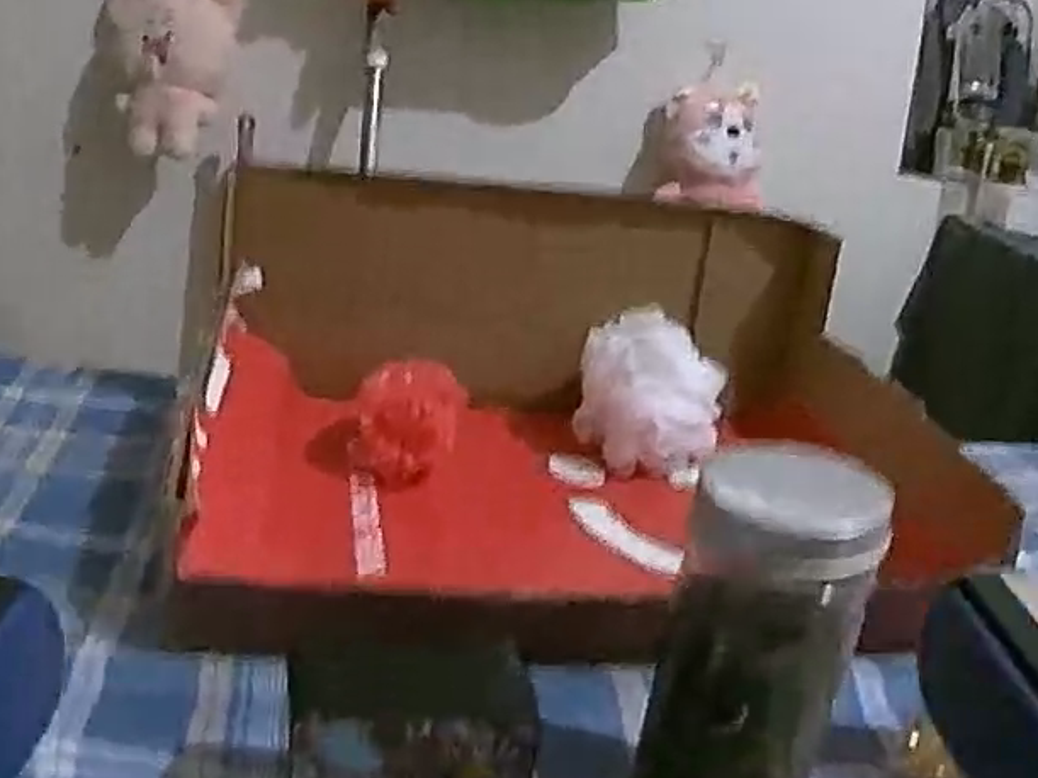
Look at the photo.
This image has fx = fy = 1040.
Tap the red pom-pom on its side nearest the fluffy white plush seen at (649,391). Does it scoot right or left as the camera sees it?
Left.
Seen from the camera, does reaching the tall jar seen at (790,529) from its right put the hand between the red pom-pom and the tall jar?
No.
